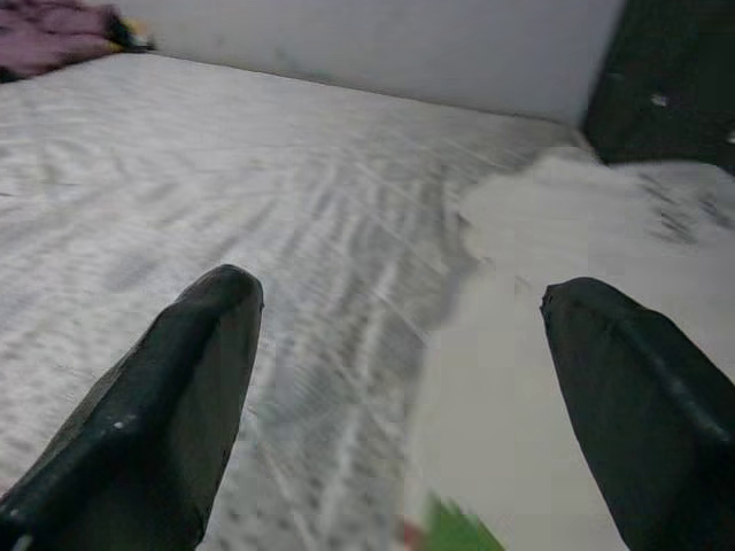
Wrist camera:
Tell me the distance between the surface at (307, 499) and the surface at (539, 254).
9.8 inches

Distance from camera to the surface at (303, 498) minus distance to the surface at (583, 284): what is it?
9.2 inches

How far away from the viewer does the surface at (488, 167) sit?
36.6 inches

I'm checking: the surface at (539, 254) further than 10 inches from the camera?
Yes

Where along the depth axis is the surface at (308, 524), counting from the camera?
12.4 inches

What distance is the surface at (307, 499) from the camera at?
12.9 inches

